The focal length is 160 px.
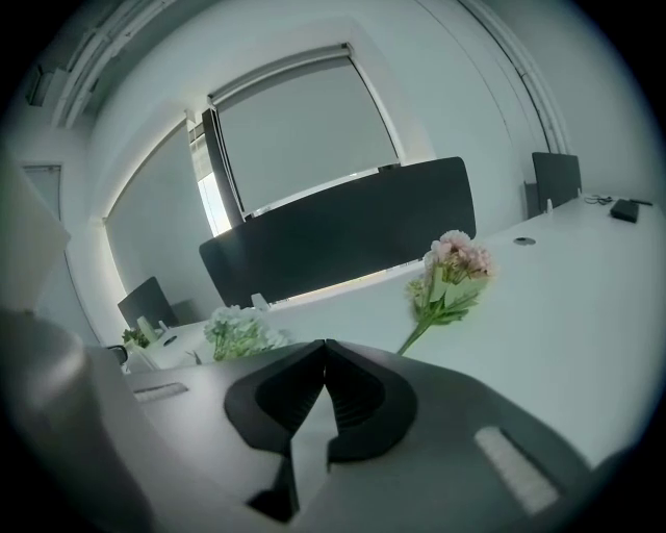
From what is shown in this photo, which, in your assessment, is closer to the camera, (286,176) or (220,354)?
(220,354)

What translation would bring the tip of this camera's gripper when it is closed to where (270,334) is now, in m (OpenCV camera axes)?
(-0.078, 0.050, 0.102)

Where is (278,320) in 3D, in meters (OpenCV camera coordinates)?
(-0.127, 0.141, 0.371)

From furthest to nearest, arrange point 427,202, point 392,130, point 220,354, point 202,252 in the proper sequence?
point 392,130, point 202,252, point 427,202, point 220,354

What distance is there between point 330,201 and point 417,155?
16.16 inches

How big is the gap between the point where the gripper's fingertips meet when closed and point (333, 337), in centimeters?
16.5

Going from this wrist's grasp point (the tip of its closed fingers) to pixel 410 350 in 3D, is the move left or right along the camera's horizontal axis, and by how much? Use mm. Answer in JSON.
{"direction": "right", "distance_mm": 113}

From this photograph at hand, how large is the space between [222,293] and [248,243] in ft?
0.648

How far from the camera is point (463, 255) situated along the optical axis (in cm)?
19.3

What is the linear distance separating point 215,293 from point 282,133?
77.1cm

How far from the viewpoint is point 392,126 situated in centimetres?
49.4

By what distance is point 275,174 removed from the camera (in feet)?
1.861

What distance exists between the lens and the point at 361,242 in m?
0.373

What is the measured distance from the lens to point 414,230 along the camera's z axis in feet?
1.179

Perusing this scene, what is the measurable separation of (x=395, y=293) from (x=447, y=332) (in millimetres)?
145

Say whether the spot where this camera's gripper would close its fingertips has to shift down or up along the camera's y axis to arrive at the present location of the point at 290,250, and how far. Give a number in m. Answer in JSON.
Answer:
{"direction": "up", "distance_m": 0.086}

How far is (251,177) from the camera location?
568 mm

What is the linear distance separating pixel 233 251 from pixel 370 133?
667mm

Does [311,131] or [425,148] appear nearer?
[425,148]

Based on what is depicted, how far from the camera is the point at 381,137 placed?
52.4cm

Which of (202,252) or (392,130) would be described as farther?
(392,130)

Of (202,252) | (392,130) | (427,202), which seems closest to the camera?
(427,202)

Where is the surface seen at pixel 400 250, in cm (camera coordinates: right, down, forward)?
(17.8, -3.4, 37.6)

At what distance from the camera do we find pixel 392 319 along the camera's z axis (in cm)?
24.6

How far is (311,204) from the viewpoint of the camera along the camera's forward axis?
0.351m

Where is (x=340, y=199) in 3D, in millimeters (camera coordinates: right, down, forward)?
(26, -147, 345)

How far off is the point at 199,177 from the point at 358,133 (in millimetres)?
717
